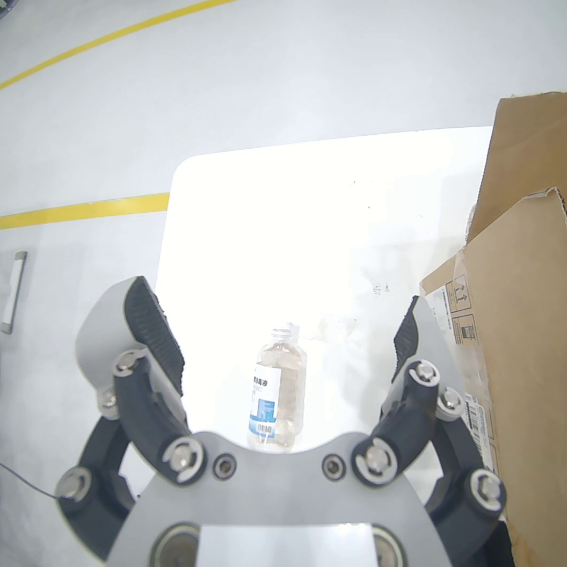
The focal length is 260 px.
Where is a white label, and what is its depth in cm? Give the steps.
Position in the image: (266, 378)
Edges: (261, 436), (268, 367)
Span in the image = √((268 − 261)² + (436 − 367)²) = 69 px
Physical span ≈ 8.9 cm
Distance = focal length × physical span ÷ span in the image = 260 × 8.9 ÷ 69 = 33.5 cm
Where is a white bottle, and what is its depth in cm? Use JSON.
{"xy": [275, 422], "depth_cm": 33.9}
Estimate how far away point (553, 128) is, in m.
0.168
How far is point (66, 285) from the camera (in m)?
1.324
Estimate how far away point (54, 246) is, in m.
1.404
